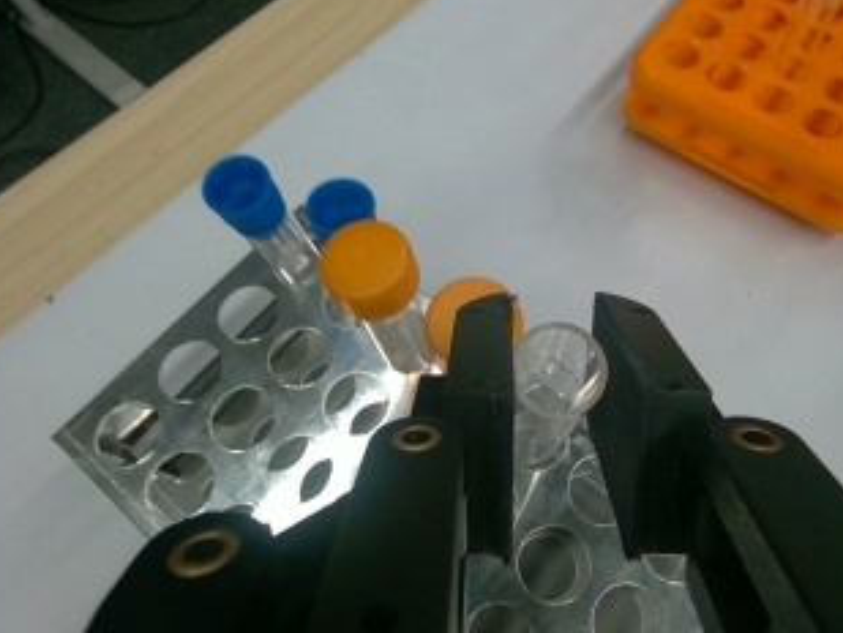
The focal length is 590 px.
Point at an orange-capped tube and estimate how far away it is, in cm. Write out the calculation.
Location: (369, 271)
Endpoints: (362, 317), (418, 270)
Apparent size = √((418 − 362)² + (317 − 270)²) = 73 px
True size ≈ 1.6 cm
Distance from the camera = focal length × true size / apparent size = 590 × 1.6 / 73 = 12.9 cm
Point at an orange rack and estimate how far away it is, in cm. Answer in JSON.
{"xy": [800, 75], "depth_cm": 25.9}
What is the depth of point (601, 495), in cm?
16.1
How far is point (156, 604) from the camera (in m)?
0.051
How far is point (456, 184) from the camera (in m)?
0.294
